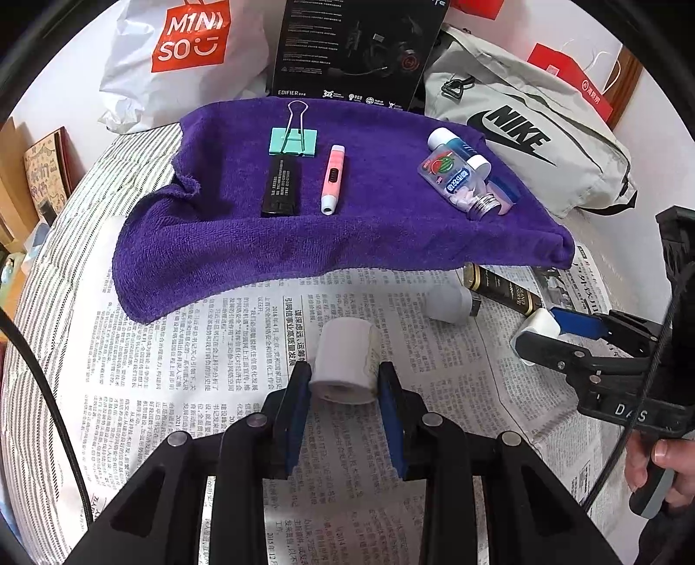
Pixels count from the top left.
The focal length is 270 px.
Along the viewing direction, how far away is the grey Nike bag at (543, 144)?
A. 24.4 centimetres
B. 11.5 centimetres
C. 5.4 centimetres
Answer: A
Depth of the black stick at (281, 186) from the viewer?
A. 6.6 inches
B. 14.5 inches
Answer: A
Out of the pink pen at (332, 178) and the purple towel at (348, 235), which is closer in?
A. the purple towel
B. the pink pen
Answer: A
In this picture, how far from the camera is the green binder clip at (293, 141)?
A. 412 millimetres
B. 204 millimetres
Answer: B
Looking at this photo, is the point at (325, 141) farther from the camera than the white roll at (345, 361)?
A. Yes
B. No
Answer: A
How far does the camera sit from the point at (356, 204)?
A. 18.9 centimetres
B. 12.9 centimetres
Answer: A
